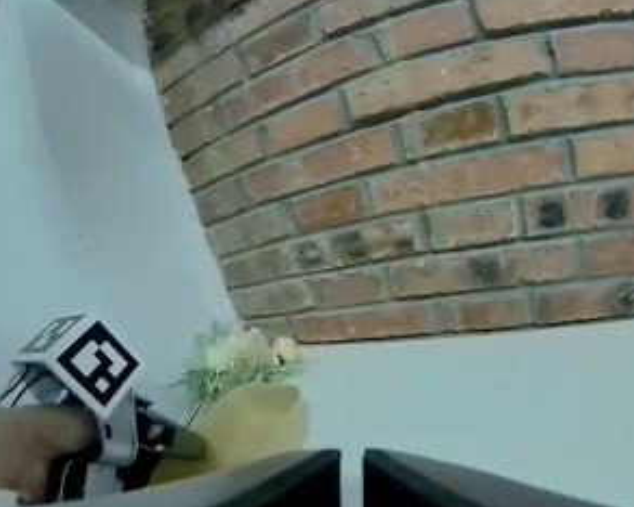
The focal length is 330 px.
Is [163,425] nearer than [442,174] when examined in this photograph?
Yes

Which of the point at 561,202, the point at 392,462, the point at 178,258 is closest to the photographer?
the point at 392,462

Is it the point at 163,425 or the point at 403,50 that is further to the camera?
the point at 403,50

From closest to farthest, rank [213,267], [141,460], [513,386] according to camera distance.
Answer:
[141,460]
[513,386]
[213,267]

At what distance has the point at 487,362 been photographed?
33.5cm

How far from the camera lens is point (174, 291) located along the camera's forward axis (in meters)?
0.50

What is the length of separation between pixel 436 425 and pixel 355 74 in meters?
0.40

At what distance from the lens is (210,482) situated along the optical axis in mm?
78

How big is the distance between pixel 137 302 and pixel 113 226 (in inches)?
4.43

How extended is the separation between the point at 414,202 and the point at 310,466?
0.35 metres

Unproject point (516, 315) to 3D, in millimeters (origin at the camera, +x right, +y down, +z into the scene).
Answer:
(255, 75, 367)

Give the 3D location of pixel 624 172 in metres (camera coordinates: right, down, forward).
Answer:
(0.333, -0.102, 0.271)

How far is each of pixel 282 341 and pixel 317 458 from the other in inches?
13.89

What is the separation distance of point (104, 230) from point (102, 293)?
8.6 centimetres

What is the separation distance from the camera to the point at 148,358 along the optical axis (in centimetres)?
44.1

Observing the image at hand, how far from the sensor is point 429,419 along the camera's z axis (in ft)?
0.94

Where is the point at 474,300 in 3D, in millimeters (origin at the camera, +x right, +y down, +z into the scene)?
(203, 57, 387)

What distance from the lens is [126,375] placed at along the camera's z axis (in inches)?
9.41

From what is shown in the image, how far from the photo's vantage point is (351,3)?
0.35 m

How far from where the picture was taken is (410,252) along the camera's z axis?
1.341ft

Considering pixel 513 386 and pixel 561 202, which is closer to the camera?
pixel 513 386

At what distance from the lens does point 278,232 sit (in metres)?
0.49

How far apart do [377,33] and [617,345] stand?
456 millimetres
